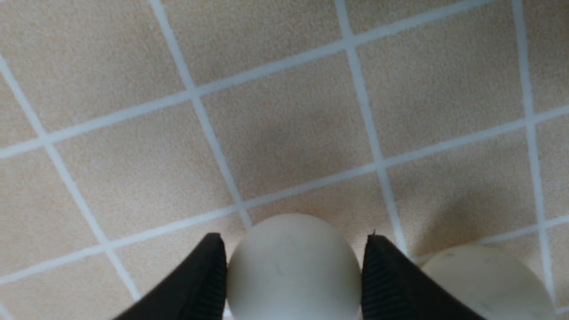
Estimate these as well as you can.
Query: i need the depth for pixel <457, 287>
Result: 4 in
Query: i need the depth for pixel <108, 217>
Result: 5 in
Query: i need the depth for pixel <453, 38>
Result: 4 in
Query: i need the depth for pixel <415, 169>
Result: 5 in
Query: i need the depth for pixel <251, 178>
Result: 5 in
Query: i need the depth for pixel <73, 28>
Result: 4 in
